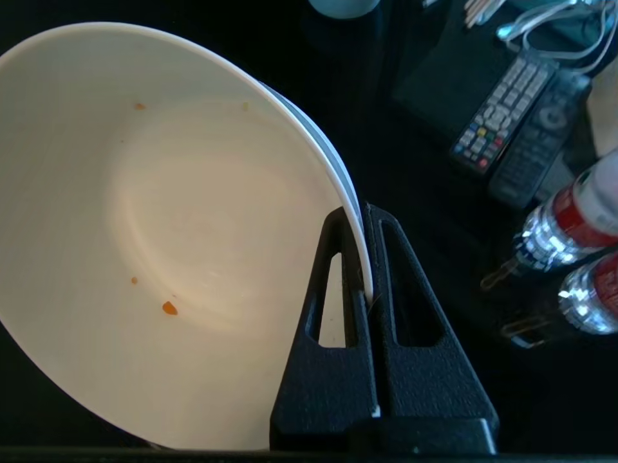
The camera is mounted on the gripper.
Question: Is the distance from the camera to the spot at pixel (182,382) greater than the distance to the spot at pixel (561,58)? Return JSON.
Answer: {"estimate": false}

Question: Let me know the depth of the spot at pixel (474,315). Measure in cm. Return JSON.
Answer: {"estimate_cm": 39.9}

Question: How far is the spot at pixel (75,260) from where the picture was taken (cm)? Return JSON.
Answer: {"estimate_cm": 25.8}

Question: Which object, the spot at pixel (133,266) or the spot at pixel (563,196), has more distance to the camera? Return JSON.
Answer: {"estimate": "spot at pixel (563,196)"}

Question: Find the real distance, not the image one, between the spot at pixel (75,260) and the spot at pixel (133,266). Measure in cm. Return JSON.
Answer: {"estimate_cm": 3.4}

